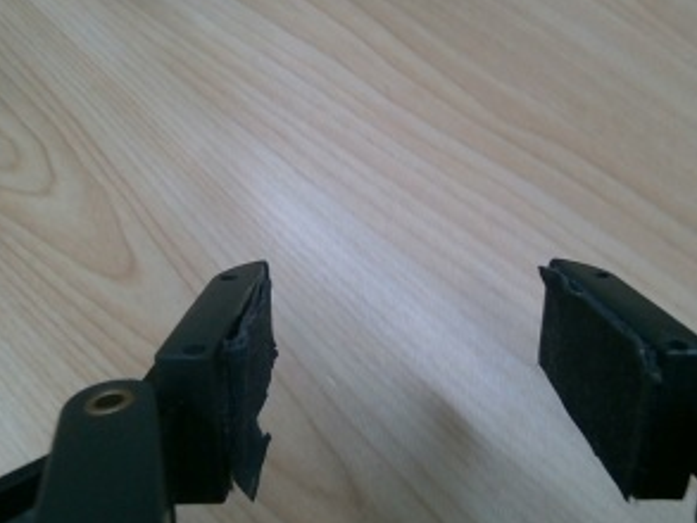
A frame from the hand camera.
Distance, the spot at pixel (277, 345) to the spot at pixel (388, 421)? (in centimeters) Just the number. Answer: 3.3
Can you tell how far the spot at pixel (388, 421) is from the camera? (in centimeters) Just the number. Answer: 12.1
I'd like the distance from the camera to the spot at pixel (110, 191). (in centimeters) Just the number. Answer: 14.7
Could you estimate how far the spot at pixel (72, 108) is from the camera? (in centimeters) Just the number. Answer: 16.1
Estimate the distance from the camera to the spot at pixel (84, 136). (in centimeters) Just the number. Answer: 15.6
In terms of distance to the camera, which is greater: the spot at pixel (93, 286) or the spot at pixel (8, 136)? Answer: spot at pixel (8, 136)
